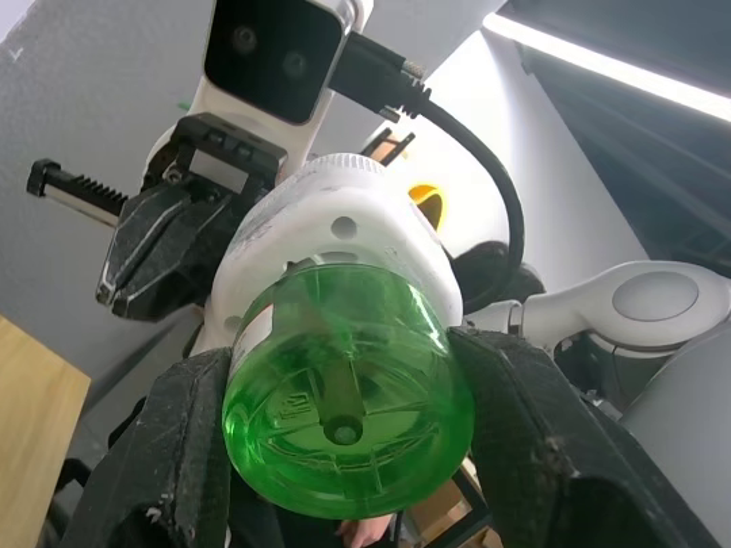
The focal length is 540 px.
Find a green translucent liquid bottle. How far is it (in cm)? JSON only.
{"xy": [347, 409], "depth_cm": 9.0}
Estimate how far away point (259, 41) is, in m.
0.161
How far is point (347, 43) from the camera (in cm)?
16.6
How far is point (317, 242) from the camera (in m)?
0.123
